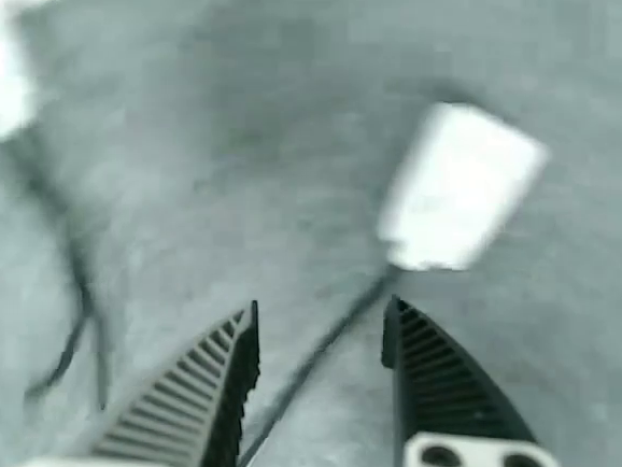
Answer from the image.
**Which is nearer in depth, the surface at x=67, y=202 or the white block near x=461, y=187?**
the white block near x=461, y=187

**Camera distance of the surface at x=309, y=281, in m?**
approximately 0.187 m

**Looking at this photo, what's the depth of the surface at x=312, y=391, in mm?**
approximately 195 mm

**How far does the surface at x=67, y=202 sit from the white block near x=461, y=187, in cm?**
approximately 14.6 cm

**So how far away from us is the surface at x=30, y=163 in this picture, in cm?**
approximately 18.6 cm

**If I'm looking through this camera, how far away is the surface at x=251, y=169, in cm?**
approximately 18.0 cm

